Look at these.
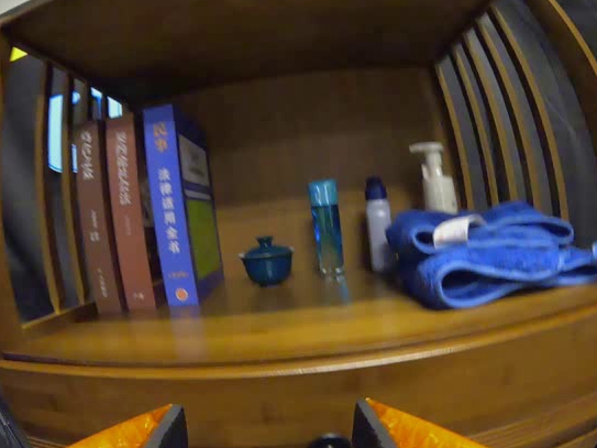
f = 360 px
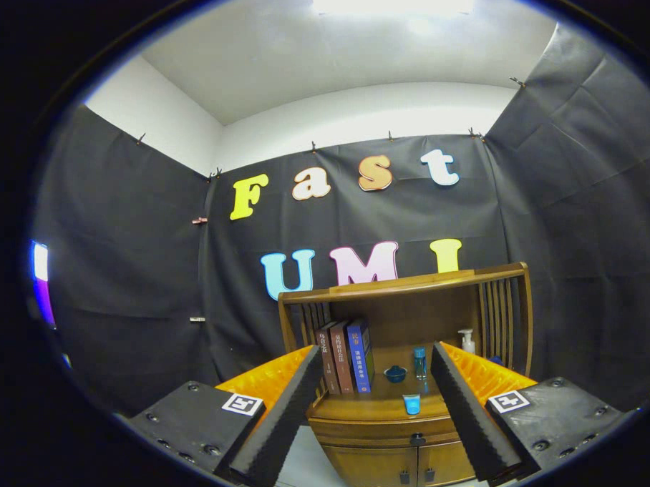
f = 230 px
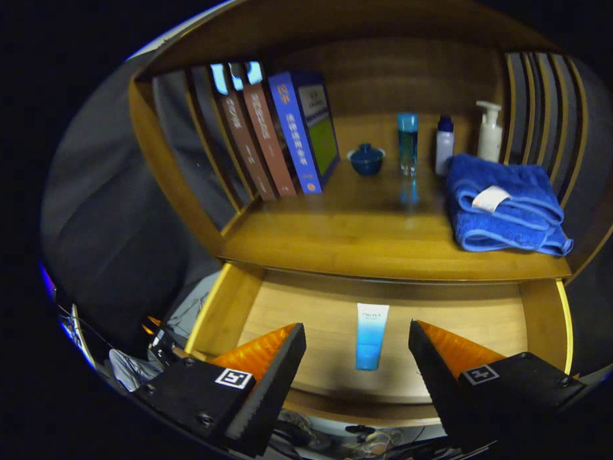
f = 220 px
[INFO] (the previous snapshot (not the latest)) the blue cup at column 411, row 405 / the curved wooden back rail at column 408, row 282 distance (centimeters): 36.8
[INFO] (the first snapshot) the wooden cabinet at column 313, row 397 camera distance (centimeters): 18.7
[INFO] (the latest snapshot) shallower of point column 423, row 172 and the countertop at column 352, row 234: countertop at column 352, row 234
